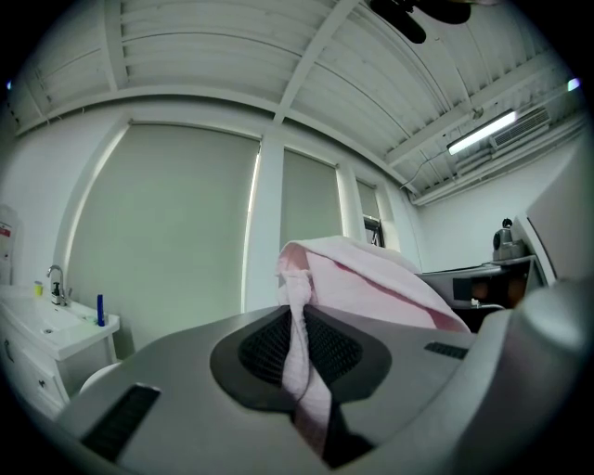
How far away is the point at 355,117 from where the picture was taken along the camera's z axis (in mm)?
1285

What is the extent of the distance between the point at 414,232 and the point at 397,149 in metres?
1.398

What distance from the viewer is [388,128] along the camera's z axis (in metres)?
1.347

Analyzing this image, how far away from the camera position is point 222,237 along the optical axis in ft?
3.125

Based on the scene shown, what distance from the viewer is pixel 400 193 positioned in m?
2.146

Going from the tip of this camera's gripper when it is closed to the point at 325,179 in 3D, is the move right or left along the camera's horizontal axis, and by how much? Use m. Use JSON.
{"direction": "right", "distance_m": 0.349}

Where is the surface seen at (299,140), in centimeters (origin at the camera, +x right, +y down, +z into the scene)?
(4.5, -105.5, 136.2)

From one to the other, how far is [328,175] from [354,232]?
77.1 centimetres

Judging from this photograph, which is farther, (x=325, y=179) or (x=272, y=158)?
(x=325, y=179)

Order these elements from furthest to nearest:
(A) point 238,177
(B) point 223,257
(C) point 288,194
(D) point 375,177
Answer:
1. (D) point 375,177
2. (C) point 288,194
3. (A) point 238,177
4. (B) point 223,257

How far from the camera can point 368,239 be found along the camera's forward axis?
1.898 m

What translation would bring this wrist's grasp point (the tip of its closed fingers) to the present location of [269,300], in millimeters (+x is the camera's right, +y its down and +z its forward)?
(-173, 356, 740)

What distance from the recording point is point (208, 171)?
1.010 meters

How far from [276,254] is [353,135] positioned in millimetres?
1795

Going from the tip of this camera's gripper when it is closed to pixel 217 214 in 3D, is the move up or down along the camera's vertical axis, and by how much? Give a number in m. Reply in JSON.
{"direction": "up", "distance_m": 0.219}

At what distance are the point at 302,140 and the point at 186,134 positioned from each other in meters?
1.198

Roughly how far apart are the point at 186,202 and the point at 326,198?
132.6 cm

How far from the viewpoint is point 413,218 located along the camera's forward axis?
7.069 ft

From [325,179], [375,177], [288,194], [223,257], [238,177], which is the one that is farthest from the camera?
[375,177]

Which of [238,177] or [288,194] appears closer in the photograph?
[238,177]

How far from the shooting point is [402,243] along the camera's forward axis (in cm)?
170.9

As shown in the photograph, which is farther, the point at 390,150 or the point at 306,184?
the point at 390,150

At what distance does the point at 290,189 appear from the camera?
1.323 meters

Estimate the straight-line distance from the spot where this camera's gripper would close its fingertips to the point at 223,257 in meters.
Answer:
0.968

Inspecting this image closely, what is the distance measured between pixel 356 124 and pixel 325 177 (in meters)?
0.813

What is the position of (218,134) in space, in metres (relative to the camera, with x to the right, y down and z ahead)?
(-0.773, -1.038, 1.125)

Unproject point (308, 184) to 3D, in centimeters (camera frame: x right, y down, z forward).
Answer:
(14.3, -56.3, 144.3)
